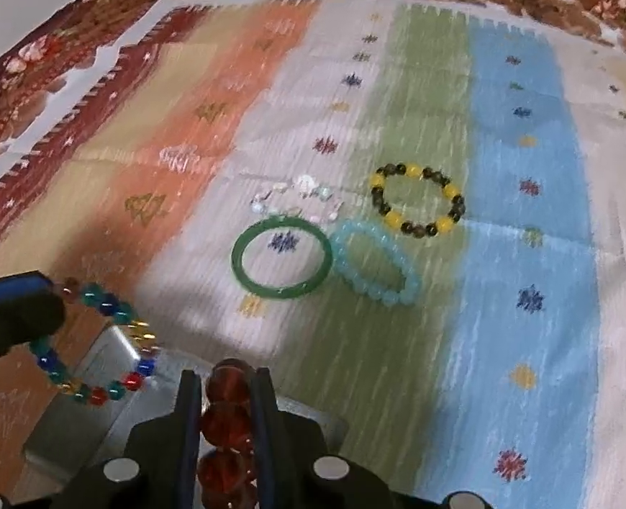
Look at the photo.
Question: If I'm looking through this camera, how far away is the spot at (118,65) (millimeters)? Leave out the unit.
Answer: 556

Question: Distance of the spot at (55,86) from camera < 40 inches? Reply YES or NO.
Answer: YES

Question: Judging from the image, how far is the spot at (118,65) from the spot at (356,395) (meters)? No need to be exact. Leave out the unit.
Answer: 0.56

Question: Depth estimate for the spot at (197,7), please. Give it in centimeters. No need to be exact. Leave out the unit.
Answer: 66

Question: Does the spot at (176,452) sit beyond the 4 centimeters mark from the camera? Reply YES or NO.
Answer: YES

